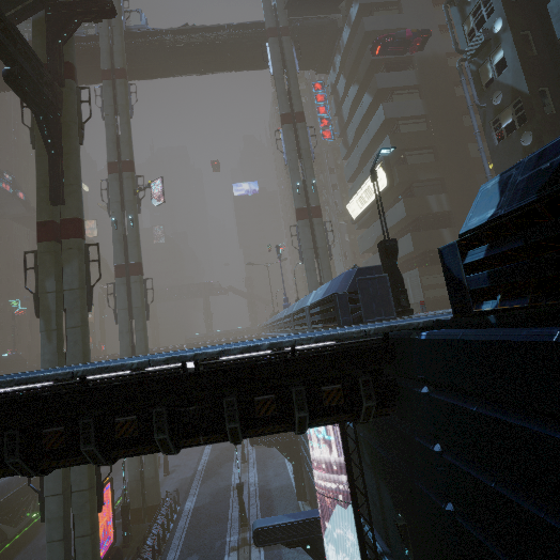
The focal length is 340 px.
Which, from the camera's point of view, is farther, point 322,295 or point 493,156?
point 493,156

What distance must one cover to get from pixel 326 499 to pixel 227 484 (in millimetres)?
15497

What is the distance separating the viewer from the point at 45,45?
17.8m

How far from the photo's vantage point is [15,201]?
55391 mm

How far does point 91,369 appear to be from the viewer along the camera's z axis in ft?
18.2

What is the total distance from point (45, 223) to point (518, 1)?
25.3 meters

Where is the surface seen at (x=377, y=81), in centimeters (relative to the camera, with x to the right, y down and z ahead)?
(871, -1784, 3088)

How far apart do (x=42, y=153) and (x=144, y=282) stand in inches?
488

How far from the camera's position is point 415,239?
28845 mm

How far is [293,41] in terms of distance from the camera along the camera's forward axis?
105ft

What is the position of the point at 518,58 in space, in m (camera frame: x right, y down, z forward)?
(10.95, -10.23, 16.18)

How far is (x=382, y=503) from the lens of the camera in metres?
9.73

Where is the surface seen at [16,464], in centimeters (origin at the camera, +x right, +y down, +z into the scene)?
(-483, 337, 607)

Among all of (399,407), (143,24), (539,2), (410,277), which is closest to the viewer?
(399,407)

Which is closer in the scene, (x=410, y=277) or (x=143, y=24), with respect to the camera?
(x=410, y=277)

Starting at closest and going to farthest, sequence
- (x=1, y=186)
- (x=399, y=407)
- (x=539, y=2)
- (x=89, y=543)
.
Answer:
(x=399, y=407)
(x=89, y=543)
(x=539, y=2)
(x=1, y=186)

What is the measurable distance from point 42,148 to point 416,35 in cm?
2821

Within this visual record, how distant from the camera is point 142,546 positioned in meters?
21.7

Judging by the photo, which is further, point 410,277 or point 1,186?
point 1,186

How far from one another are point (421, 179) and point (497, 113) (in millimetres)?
12035

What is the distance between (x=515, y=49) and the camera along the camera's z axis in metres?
16.3

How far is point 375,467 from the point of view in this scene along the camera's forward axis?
30.1ft

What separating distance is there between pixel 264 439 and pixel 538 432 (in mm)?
24192
